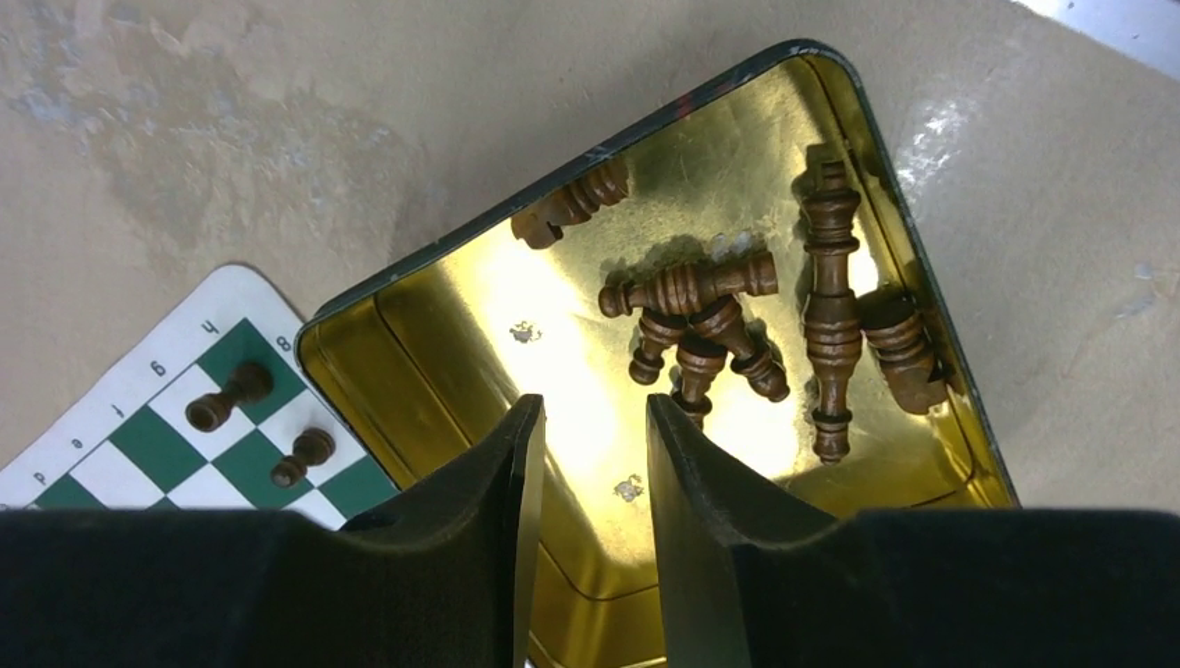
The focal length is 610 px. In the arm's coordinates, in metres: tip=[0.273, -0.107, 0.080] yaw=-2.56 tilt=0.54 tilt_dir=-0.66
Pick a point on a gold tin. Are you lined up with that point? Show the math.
Gold tin: pixel (473, 327)
Where the gripper would land: (629, 322)
Error right in the image ≈ -0.059 m
Error up in the image ≈ -0.008 m
Image right, in the arm's axes = (cos(yaw), sin(yaw)) = (cos(-2.56), sin(-2.56)) = (-0.836, -0.549)
Image up, in the arm's axes = (-sin(yaw), cos(yaw)) = (0.549, -0.836)
Move = error right × image right + error up × image up = -0.059 × (-0.836, -0.549) + (-0.008) × (0.549, -0.836) = (0.045, 0.039) m
Goal = tip + move = (0.273, -0.107) + (0.045, 0.039) = (0.318, -0.068) m
Distance to move = √(0.045² + 0.039²) = 0.060 m
Lined up (within 0.02 m)? 0.060 ≥ 0.02, so no
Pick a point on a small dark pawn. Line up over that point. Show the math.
Small dark pawn: pixel (313, 448)
Where the gripper would land: (629, 322)
Error right in the image ≈ -0.132 m
Error up in the image ≈ -0.065 m
Image right, in the arm's axes = (cos(yaw), sin(yaw)) = (cos(-2.56), sin(-2.56)) = (-0.836, -0.549)
Image up, in the arm's axes = (-sin(yaw), cos(yaw)) = (0.549, -0.836)
Move = error right × image right + error up × image up = -0.132 × (-0.836, -0.549) + (-0.065) × (0.549, -0.836) = (0.075, 0.127) m
Goal = tip + move = (0.273, -0.107) + (0.075, 0.127) = (0.348, 0.020) m
Distance to move = √(0.075² + 0.127²) = 0.147 m
Lined up already (within 0.02 m)? 0.147 ≥ 0.02, so no
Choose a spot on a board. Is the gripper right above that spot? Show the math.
Board: pixel (120, 455)
Where the gripper would land: (629, 322)
Error right in the image ≈ -0.242 m
Error up in the image ≈ -0.084 m
Image right, in the arm's axes = (cos(yaw), sin(yaw)) = (cos(-2.56), sin(-2.56)) = (-0.836, -0.549)
Image up, in the arm's axes = (-sin(yaw), cos(yaw)) = (0.549, -0.836)
Move = error right × image right + error up × image up = -0.242 × (-0.836, -0.549) + (-0.084) × (0.549, -0.836) = (0.156, 0.203) m
Goal = tip + move = (0.273, -0.107) + (0.156, 0.203) = (0.429, 0.096) m
Distance to move = √(0.156² + 0.203²) = 0.256 m
Lined up (within 0.02 m)? 0.256 ≥ 0.02, so no
